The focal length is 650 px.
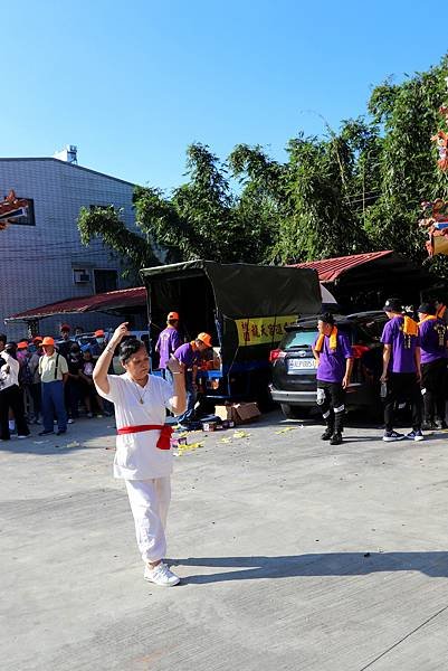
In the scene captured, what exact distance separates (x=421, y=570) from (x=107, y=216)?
2024 centimetres

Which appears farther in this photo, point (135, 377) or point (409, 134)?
point (409, 134)

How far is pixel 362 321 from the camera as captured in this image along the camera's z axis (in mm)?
9781

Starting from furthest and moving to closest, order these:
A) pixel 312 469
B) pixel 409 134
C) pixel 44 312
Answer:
pixel 44 312 > pixel 409 134 > pixel 312 469

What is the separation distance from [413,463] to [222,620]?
4.02 meters

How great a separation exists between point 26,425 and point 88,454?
2.78 metres

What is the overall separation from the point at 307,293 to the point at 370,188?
8.59 metres

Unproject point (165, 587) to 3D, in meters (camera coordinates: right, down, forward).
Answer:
(-0.38, 1.63, 4.18)

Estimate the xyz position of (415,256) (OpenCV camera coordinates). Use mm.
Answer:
(5408, -2230, 18266)

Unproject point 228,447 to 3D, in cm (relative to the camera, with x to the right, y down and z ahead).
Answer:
(6, 155, 888)

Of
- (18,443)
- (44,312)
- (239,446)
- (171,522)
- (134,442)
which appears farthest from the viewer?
(44,312)

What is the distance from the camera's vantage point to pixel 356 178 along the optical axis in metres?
20.8

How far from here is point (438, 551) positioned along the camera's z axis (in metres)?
4.52

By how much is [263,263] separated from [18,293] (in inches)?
373

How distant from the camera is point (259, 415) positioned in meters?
11.1

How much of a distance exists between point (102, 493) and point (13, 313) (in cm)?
1847

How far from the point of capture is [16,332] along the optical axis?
24.2m

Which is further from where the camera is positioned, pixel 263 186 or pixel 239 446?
pixel 263 186

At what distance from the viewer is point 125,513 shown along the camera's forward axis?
595cm

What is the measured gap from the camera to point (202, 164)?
2423 cm

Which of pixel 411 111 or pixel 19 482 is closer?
pixel 19 482

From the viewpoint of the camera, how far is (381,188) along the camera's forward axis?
18.8 meters

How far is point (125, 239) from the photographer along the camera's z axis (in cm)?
2302
